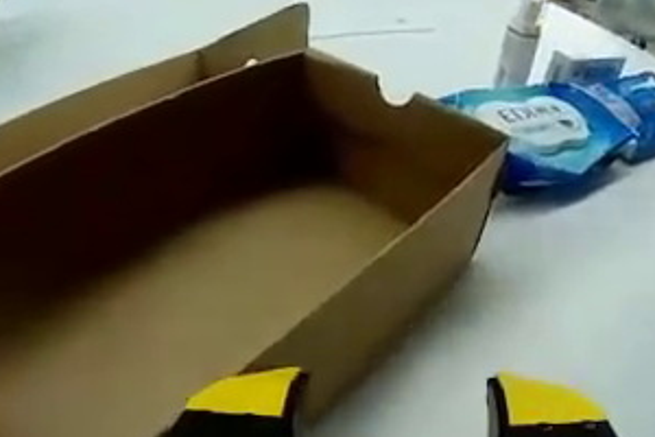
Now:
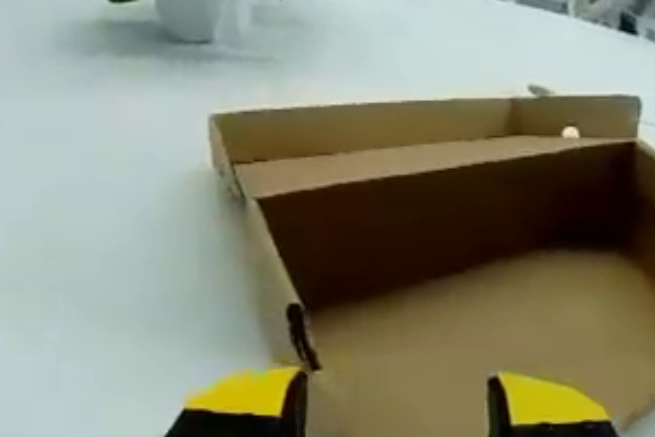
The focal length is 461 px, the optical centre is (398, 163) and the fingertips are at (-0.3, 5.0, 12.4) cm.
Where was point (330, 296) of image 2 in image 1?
[11, 319]
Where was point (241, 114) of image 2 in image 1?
out of view
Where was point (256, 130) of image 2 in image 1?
out of view
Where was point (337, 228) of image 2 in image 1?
out of view
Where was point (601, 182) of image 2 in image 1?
[276, 108]
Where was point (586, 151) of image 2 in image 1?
[241, 76]
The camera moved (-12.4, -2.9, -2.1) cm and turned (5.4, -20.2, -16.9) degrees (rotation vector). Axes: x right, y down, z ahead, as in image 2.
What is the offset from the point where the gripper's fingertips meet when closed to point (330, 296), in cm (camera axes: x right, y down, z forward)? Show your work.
Same point in image 1: (11, 319)
Lens distortion: too large to triangulate
Estimated depth ≈ 25.8 cm
Right of the camera ≈ -3.9 cm
Down from the camera ≈ 7.7 cm
Offset = (right, down, depth) − fingertips = (-3.9, 7.7, 25.8) − (-0.3, 5.0, 12.4) = (-3.6, 2.7, 13.4) cm
Is that point where the fingertips would close? no
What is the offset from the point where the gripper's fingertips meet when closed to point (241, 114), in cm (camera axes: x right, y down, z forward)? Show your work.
Same point in image 1: out of view, so can't triangulate
Estimated depth ≈ 33.8 cm
Right of the camera ≈ -12.1 cm
Down from the camera ≈ -3.8 cm
Offset = (right, down, depth) − fingertips = (-12.1, -3.8, 33.8) − (-0.3, 5.0, 12.4) = (-11.8, -8.8, 21.4) cm
Is that point where the fingertips would close? no
